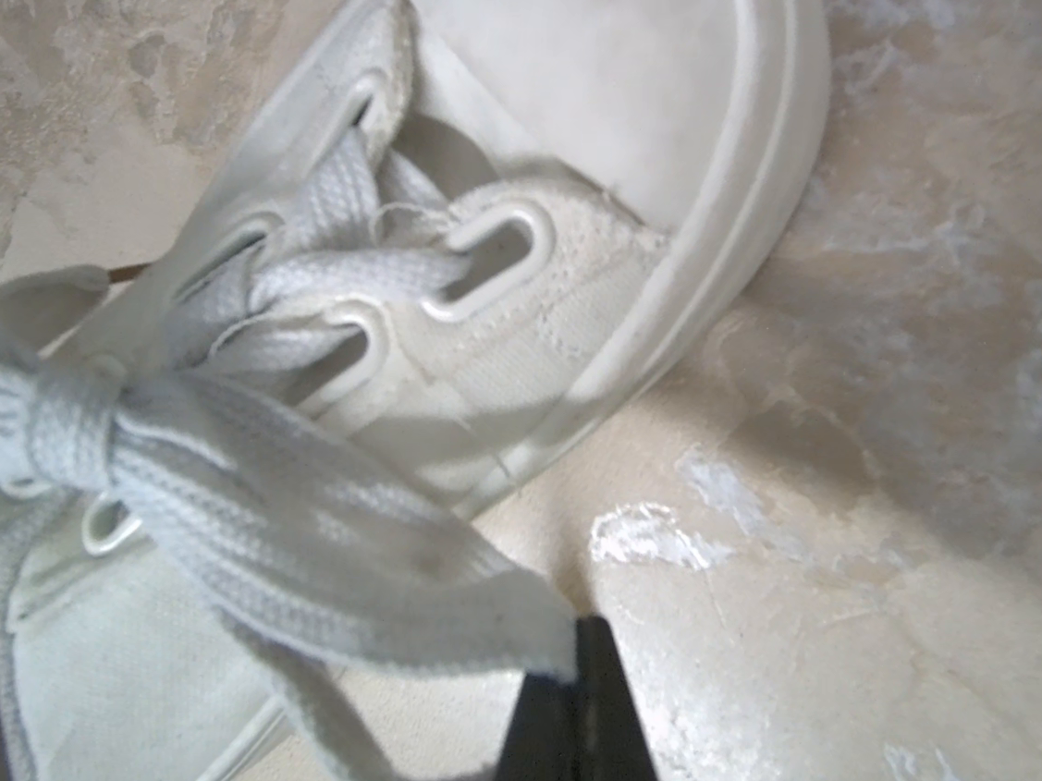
Q1. Which way across the photo must the knot be dragged so that it reaches the white sneaker? Answer right or left.
A1. right

Q2. Hey, in this wrist-cam shot, is the knot down or up from the white sneaker?
A2. down

Q3. Is the width of the knot too great for fingers that open to 3 centimetres?
A3. no

